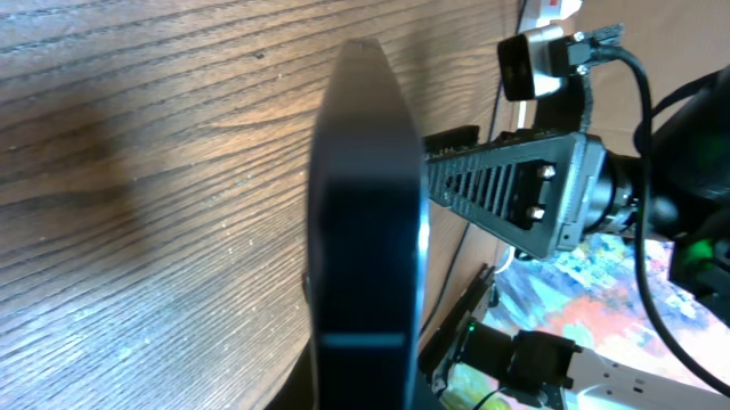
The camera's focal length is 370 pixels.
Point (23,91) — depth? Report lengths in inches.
4 inches.

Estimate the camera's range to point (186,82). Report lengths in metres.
0.15 metres.

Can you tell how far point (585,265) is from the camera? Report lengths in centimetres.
111 centimetres.

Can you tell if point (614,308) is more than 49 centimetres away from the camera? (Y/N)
Y.

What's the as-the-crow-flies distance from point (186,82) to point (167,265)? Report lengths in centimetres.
8 centimetres.

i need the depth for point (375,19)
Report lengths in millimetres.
235 millimetres.

